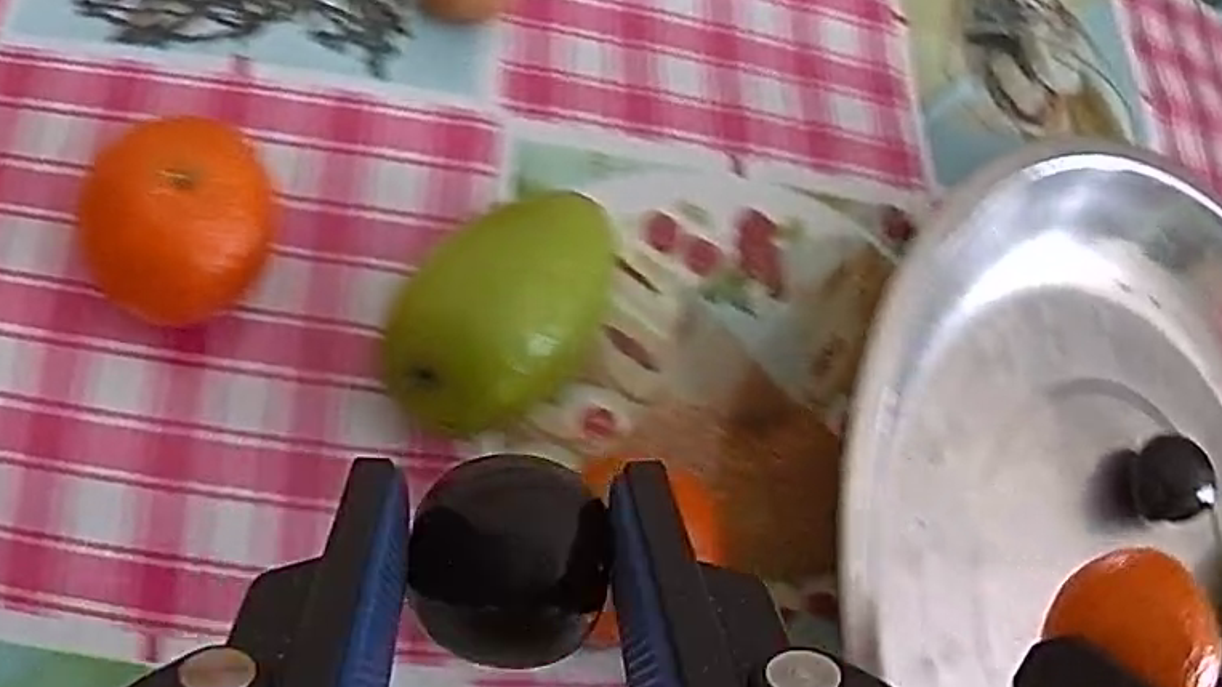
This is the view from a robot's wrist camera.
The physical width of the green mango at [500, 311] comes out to 4 cm.
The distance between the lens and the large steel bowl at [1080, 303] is 25 cm.
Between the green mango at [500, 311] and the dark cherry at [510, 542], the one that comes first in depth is the dark cherry.
